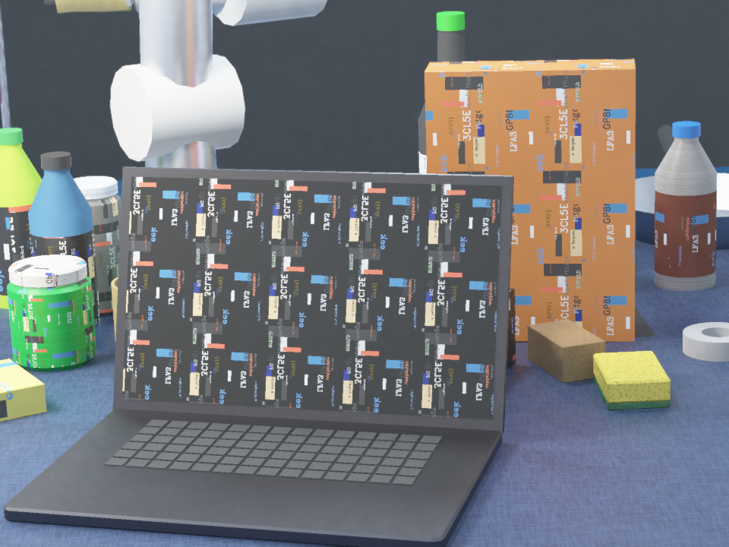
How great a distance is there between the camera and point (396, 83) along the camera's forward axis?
17.944 ft

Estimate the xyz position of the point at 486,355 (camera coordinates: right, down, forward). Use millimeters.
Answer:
(105, 70, 1631)

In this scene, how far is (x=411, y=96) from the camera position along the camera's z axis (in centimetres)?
547.6

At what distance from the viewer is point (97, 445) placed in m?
1.626

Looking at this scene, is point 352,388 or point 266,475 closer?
point 266,475

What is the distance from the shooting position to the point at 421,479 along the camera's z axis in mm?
1526

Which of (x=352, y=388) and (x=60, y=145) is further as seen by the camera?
(x=60, y=145)

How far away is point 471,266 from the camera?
1635 mm

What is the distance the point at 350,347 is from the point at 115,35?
395.3 cm

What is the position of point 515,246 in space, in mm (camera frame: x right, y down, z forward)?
(150, -27, 1881)

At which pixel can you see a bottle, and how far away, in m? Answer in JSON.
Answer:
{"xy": [685, 213], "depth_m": 2.040}

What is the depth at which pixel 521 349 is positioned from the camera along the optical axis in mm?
1885

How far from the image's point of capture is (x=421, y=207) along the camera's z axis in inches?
64.87

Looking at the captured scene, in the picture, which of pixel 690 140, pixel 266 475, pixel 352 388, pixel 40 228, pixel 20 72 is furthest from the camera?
pixel 20 72

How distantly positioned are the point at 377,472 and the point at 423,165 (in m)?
0.608

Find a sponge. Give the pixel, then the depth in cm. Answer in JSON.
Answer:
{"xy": [631, 381], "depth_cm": 169.7}

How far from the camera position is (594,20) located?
17.681 feet

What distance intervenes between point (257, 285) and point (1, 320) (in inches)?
18.43

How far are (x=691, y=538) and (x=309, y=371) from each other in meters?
0.400
